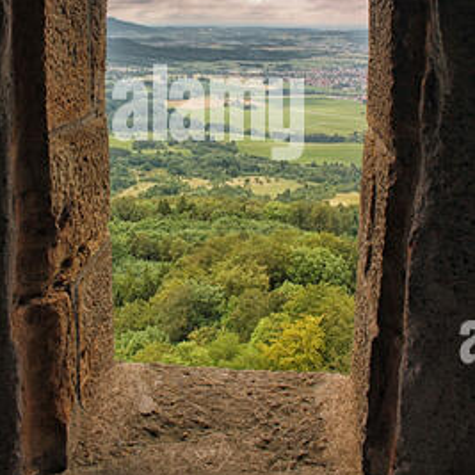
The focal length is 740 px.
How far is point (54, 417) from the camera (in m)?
1.494
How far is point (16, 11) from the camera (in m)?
1.393
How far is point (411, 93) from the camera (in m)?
1.379
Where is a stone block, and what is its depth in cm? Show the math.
Pixel: (47, 378)
Edges: (45, 470), (47, 296)
Size in the image = sqrt((47 - 45)^2 + (470 - 296)^2) = 174 px
Physical size ≈ 35.0 cm
Distance from the camera = focal length * physical size / size in the image = 740 * 35.0 / 174 = 148.9 cm
